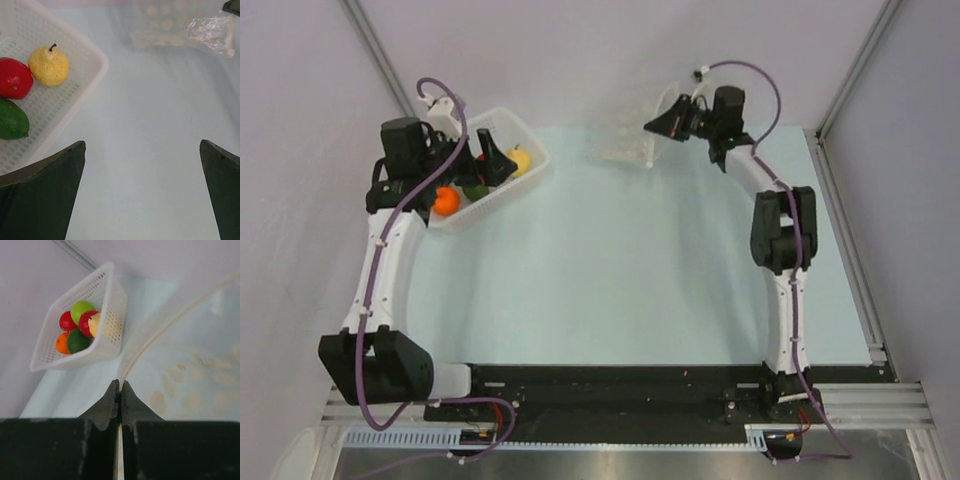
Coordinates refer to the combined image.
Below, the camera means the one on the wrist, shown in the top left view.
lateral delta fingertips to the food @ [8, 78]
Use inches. 8.9 inches to the left
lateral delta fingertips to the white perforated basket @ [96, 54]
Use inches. 3.3 inches to the left
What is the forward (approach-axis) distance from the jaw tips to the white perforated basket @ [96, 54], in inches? 9.4 inches
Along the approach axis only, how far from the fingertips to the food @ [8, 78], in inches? 7.1 inches
